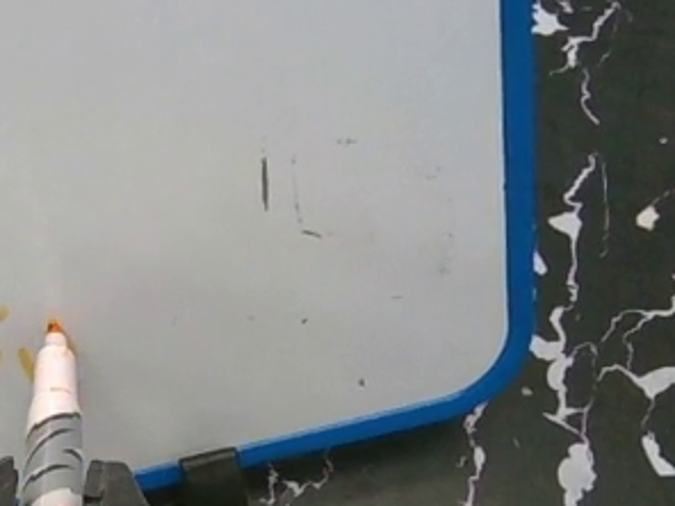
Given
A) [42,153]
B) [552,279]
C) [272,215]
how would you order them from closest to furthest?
[42,153]
[272,215]
[552,279]

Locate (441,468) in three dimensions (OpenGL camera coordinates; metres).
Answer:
(0.025, -0.054, -0.252)

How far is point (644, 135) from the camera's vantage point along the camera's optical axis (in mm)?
306

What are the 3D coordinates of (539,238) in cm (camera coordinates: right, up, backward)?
(5.2, 0.3, -28.8)

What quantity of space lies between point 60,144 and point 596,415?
0.491 ft

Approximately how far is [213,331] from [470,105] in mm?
70

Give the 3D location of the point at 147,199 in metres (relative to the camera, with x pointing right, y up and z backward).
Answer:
(-0.039, 0.011, -0.203)

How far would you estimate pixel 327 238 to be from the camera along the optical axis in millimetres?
218

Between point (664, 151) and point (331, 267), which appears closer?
point (331, 267)

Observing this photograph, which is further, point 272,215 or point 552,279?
point 552,279

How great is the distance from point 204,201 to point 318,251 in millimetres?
28

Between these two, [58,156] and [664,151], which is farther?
[664,151]

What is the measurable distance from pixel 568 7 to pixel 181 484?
0.631 feet

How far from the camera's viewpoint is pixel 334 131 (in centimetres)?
20.9

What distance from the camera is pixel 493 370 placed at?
9.48 inches

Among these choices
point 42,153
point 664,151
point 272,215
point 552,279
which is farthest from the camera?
point 664,151

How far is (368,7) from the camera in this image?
0.202 metres

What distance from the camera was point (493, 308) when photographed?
236 millimetres

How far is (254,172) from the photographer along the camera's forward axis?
0.681 ft

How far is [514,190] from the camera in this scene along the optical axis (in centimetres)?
22.4

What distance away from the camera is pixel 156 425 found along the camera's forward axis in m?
0.222

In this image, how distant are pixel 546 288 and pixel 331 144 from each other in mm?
94

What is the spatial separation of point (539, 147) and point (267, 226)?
0.380 ft
